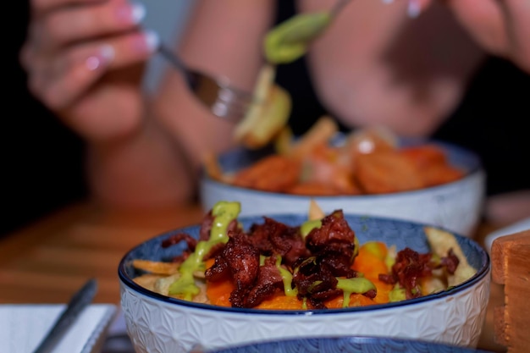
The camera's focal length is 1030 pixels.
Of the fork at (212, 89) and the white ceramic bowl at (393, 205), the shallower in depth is the white ceramic bowl.
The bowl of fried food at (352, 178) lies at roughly 58.4 cm from the camera.
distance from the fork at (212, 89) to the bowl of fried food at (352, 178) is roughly 13.3 cm
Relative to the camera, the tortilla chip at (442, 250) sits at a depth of 42.4 cm.
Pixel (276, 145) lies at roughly 66.1 cm from the camera.
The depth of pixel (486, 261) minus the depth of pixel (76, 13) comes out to -28.3 cm.
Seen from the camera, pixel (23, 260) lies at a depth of 62.2 cm.
